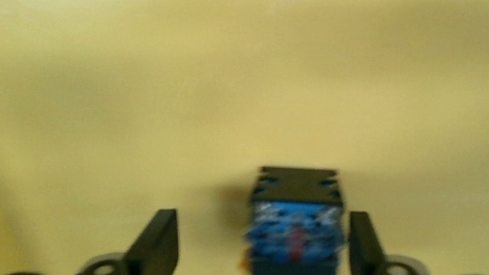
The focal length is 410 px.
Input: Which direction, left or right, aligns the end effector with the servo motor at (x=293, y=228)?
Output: right
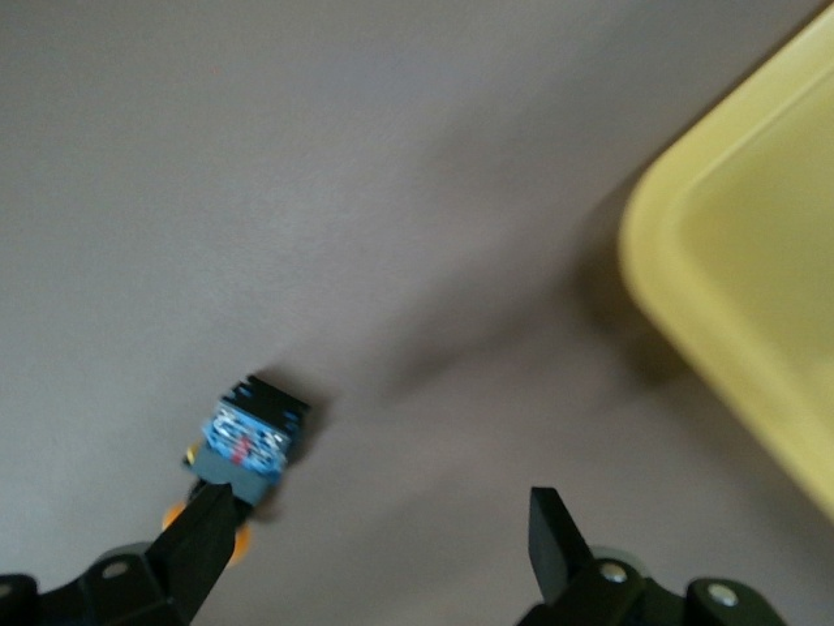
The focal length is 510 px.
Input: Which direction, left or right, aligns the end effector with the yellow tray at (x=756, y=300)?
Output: right
